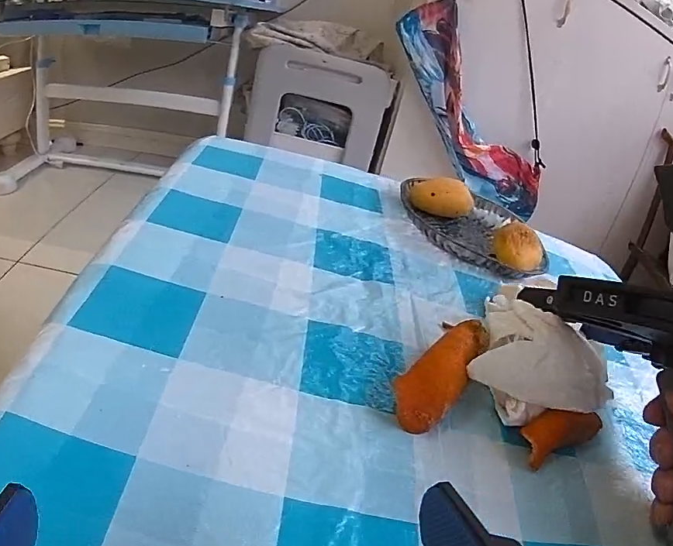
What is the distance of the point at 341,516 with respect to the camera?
15.4cm

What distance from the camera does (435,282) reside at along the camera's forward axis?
0.33 meters

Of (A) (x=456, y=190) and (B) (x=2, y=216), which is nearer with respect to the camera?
(A) (x=456, y=190)

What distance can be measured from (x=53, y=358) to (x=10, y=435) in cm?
4.3

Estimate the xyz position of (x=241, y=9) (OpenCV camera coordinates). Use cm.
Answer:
(-17.9, -61.8, 97.5)

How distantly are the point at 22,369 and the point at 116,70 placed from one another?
57.61 inches

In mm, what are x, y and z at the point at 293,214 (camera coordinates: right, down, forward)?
(-31, -43, 351)

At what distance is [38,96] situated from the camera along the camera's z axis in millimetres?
1171

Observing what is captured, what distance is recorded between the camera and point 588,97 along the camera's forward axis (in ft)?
3.83

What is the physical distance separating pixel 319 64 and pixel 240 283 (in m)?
1.06

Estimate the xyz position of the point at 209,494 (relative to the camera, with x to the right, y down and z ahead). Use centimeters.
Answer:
(-4.1, 7.5, 14.5)

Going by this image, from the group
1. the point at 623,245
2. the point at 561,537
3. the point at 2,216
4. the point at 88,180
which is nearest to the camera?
the point at 561,537

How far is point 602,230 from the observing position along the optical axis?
1.37 m

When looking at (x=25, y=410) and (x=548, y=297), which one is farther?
(x=548, y=297)

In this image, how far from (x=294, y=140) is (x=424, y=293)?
1044 mm

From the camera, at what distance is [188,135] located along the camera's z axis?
1457 mm

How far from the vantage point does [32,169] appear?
1211mm

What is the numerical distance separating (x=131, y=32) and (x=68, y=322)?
3.146ft

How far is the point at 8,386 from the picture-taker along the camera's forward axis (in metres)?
0.15

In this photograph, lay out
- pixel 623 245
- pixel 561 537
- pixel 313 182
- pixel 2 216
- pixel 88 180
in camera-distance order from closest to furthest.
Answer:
pixel 561 537 < pixel 313 182 < pixel 2 216 < pixel 88 180 < pixel 623 245

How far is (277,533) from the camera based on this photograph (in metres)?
0.14

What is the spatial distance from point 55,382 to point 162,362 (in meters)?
0.05

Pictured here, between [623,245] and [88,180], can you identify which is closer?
[88,180]
